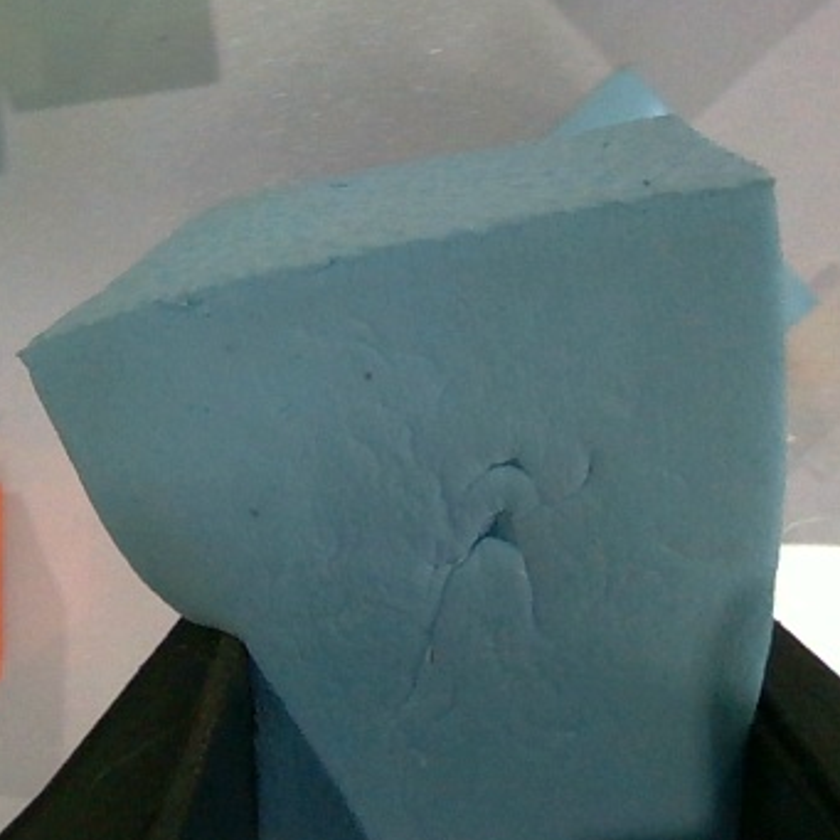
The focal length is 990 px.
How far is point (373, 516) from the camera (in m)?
0.08
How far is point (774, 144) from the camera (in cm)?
24.0
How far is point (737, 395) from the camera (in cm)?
7.3
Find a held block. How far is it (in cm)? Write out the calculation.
Pixel: (442, 540)
Edge pixels: (99, 514), (779, 514)
Span in the image = 779 − 99 = 680 px
Physical span ≈ 5.7 cm
Distance = focal length × physical span ÷ span in the image = 990 × 5.7 ÷ 680 = 8.3 cm
